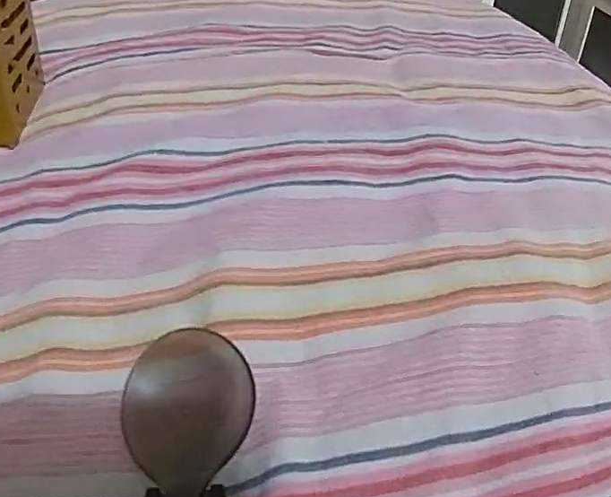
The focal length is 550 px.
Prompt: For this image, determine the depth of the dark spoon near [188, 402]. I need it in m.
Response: 0.119 meters.

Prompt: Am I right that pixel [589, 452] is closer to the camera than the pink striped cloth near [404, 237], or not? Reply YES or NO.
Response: YES.

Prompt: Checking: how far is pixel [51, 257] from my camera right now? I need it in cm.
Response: 17.0 centimeters.

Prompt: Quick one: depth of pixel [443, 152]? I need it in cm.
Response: 24.0 centimeters.

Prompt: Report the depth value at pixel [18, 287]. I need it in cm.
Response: 15.9 centimeters.

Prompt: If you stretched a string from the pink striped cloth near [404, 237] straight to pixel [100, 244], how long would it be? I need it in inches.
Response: 4.1 inches.

